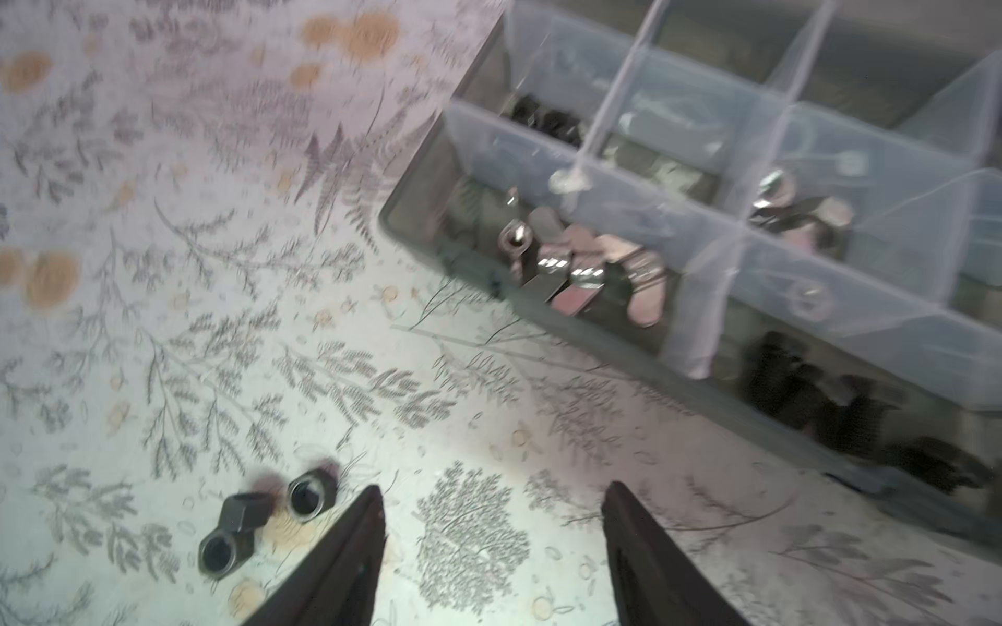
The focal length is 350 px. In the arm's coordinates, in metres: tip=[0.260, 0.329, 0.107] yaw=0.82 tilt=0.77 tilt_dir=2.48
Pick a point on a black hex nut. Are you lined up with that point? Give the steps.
Black hex nut: at (224, 549)
Where the gripper would land if lowered straight down: (507, 465)
Gap right in the picture ≈ -0.144 m
Gap up in the picture ≈ -0.037 m
Picture right, in the arm's axes = (cos(yaw), sin(yaw)) = (cos(0.82), sin(0.82)) = (0.682, 0.731)
Picture up, in the arm's axes = (-sin(yaw), cos(yaw)) = (-0.731, 0.682)
Move = gap right * picture right + gap up * picture up = -0.144 * (0.682, 0.731) + (-0.037) * (-0.731, 0.682) = (-0.071, -0.130) m
Goal = tip + move = (0.260, 0.329) + (-0.071, -0.130) = (0.189, 0.199) m
Distance to move = sqrt((-0.071)^2 + (-0.130)^2) = 0.148 m
Lined up (within 0.02 m)? 0.148 >= 0.02, so no
